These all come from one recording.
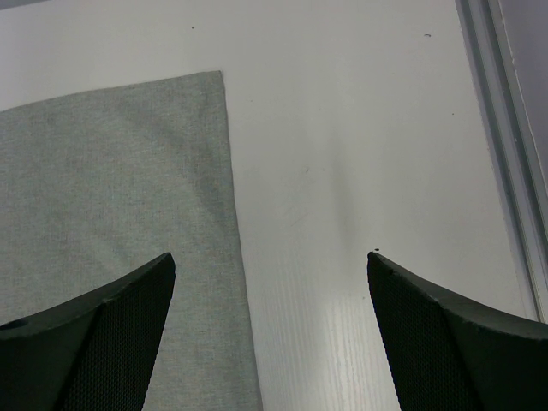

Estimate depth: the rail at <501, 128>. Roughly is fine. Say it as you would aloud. Three hundred thirty-one millimetres.
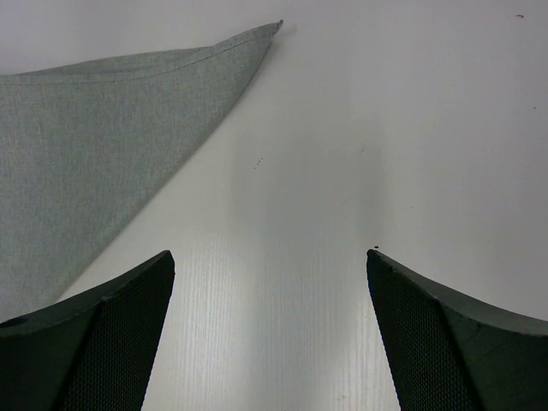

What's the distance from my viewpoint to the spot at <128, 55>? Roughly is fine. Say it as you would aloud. Three hundred ninety-five millimetres.
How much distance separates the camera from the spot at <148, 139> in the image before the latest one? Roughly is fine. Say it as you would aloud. Three hundred sixty-nine millimetres.
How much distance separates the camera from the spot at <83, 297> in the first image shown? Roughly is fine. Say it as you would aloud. Ninety-four millimetres.
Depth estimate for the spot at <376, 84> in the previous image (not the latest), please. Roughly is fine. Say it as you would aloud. Three hundred forty-nine millimetres.
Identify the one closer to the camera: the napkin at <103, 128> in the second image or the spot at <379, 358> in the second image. The spot at <379, 358> in the second image.
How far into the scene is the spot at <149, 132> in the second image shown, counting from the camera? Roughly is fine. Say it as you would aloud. Three hundred seventy-eight millimetres.
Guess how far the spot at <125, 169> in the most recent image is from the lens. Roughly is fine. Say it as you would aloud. Three hundred seventy-nine millimetres.
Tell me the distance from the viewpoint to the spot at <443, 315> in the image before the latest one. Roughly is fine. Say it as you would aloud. Eighty-one millimetres.
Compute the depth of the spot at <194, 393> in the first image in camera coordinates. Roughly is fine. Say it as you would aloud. Three hundred twenty-seven millimetres.
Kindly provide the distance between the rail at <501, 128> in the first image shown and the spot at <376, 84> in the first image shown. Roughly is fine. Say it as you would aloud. One hundred thirty-one millimetres.
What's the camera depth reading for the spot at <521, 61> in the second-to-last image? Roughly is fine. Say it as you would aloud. Three hundred thirty-eight millimetres.
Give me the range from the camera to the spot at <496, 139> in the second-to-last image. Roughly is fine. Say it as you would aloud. Three hundred twenty-nine millimetres.
